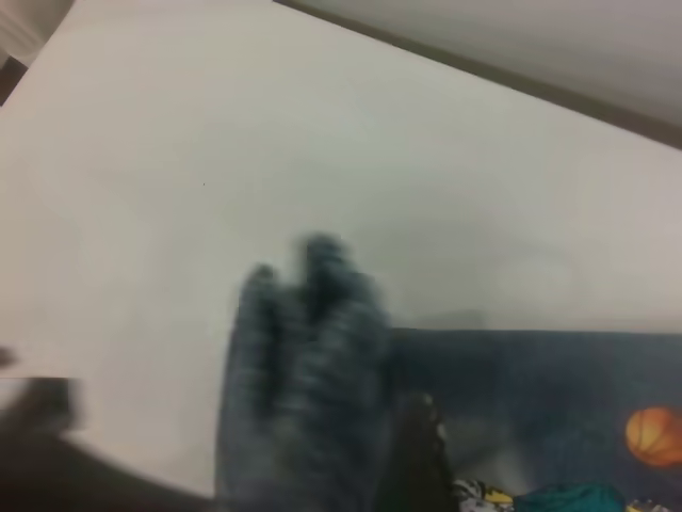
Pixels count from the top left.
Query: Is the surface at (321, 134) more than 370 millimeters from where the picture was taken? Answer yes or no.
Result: yes
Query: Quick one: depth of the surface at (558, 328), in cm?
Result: 37.3 centimeters
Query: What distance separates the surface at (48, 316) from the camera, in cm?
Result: 59.6 centimeters
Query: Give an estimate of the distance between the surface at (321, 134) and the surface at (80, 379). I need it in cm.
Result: 28.6 centimeters
